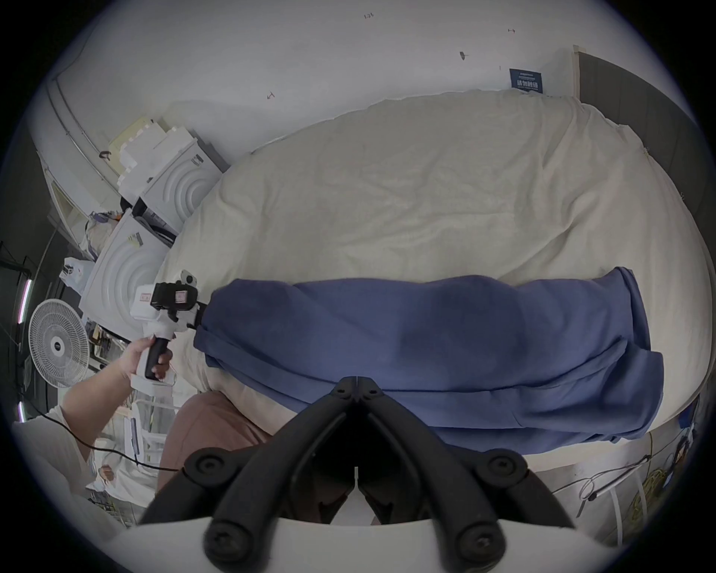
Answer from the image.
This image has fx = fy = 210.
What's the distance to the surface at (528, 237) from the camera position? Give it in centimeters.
21.2 centimeters
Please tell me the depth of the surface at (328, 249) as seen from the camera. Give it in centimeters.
32.4 centimeters
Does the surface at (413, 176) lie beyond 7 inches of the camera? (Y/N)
Y
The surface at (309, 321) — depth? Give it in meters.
0.255 meters
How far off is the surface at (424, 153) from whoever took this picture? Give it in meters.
0.364 meters
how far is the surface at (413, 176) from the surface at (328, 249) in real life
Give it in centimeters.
20.0 centimeters
